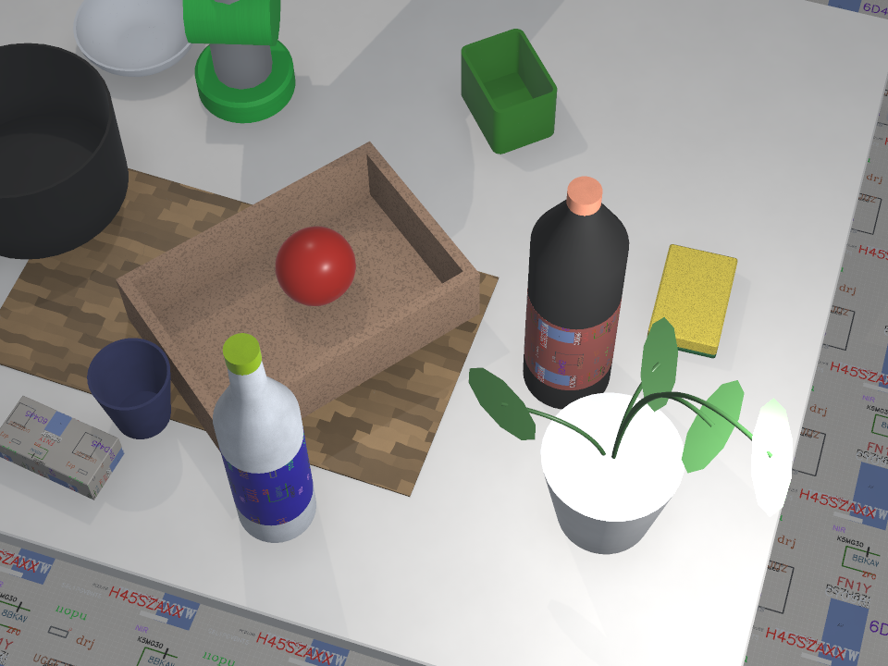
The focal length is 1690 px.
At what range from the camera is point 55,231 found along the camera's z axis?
174.2cm

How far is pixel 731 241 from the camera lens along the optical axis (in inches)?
70.02

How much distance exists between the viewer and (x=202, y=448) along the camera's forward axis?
1661mm

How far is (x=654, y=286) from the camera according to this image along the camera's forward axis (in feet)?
5.75

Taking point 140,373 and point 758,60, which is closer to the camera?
point 140,373

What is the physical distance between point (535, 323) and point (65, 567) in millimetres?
1278

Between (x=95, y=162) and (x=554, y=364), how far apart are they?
0.51 m

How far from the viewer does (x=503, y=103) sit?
6.146ft

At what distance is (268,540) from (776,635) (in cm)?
116.7

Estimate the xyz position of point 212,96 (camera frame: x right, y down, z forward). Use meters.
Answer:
(-0.253, -0.258, 1.844)

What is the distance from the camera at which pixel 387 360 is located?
1.69 metres

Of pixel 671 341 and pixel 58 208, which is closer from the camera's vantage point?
pixel 671 341

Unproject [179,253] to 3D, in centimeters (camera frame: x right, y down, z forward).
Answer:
(-26.4, -7.9, 168.6)

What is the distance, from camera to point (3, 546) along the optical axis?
8.592 ft

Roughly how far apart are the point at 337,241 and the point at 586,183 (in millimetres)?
342

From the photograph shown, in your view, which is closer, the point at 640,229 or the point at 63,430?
the point at 63,430

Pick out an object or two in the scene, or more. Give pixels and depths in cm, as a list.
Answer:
- bottle (573, 296): 149.7 cm
- cup (132, 385): 167.7 cm

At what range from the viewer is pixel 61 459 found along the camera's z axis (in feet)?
5.31
